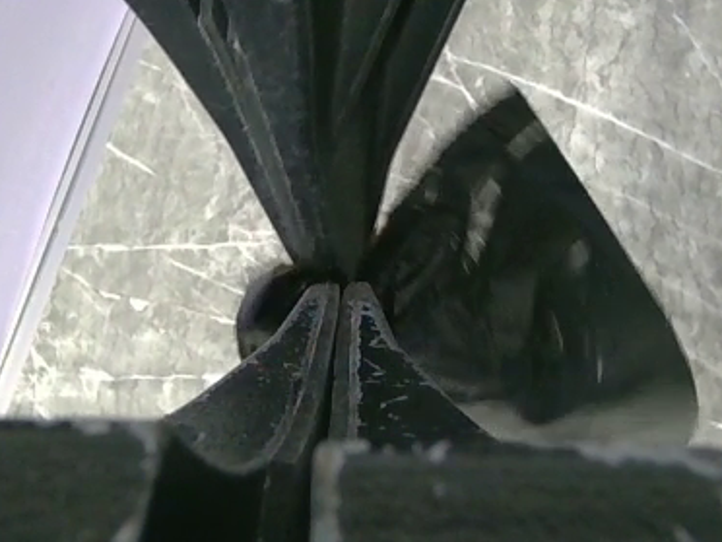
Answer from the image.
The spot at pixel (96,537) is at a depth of 3.3 cm.
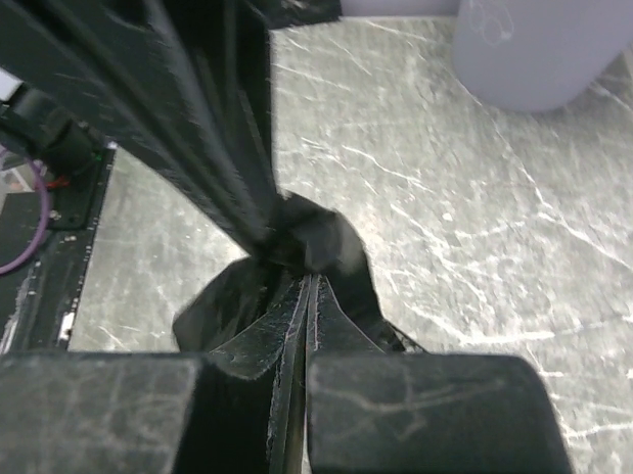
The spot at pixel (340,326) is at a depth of 9.5 cm.
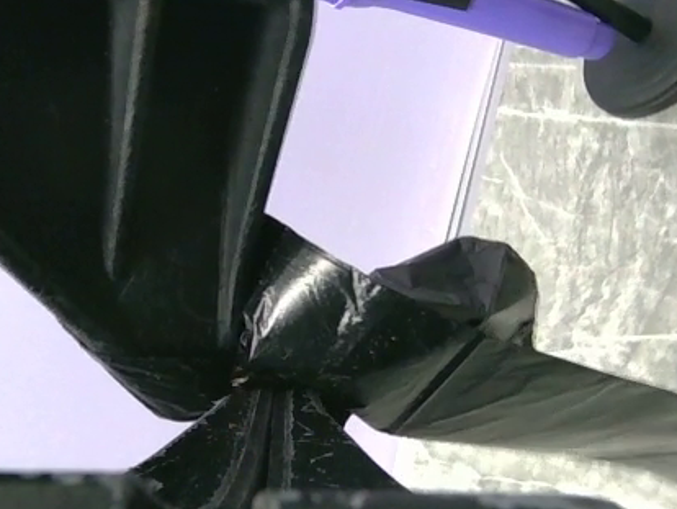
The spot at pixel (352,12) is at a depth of 62.3 cm.
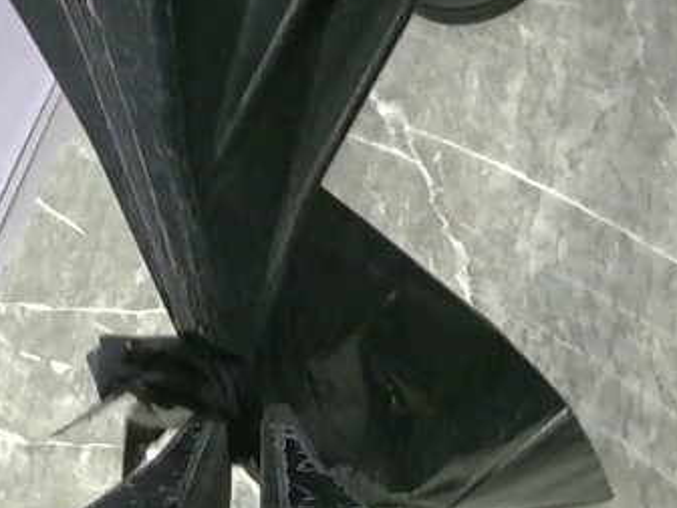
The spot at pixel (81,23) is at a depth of 12.0 cm.
